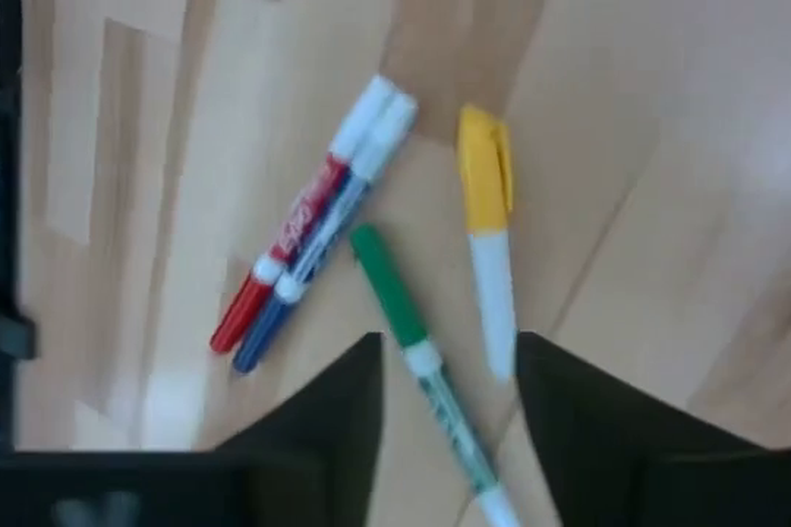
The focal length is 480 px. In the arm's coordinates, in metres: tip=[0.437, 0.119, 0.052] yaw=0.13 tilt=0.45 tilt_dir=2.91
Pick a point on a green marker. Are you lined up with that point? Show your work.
Green marker: pixel (418, 372)
Where the gripper would land: (500, 294)
Offset right in the image ≈ -0.027 m
Offset up in the image ≈ -0.031 m
Image right, in the arm's axes = (cos(yaw), sin(yaw)) = (cos(0.13), sin(0.13)) = (0.992, 0.130)
Image up, in the arm's axes = (-sin(yaw), cos(yaw)) = (-0.130, 0.992)
Move = offset right · image right + offset up · image up = -0.027 · (0.992, 0.130) + (-0.031) · (-0.130, 0.992) = (-0.023, -0.034) m
Goal = tip + move = (0.437, 0.119) + (-0.023, -0.034) = (0.414, 0.085) m
Distance to move = √((-0.023)² + (-0.034)²) = 0.041 m
Lined up (within 0.02 m)? 0.041 ≥ 0.02, so no
